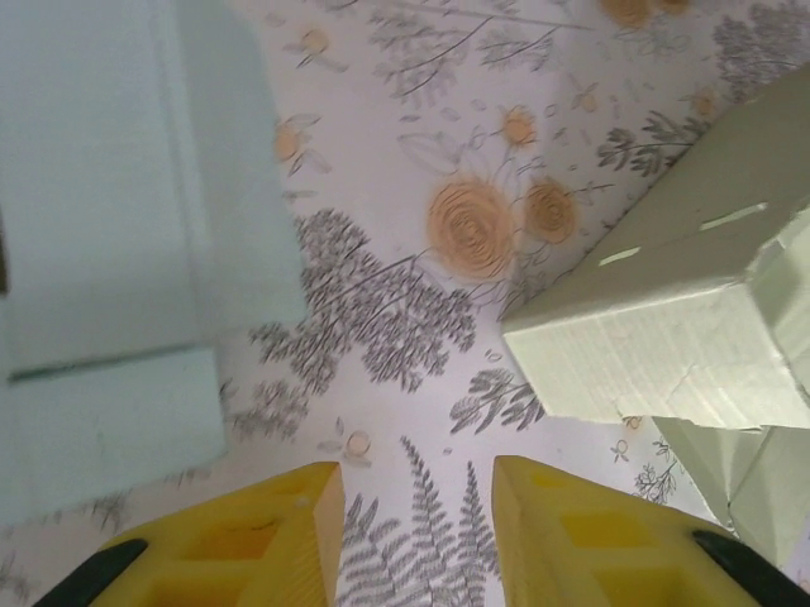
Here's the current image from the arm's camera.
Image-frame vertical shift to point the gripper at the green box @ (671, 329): up
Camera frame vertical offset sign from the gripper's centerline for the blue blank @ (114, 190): up
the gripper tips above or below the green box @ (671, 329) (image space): below
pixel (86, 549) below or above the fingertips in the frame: below
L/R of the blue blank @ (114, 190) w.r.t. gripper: left
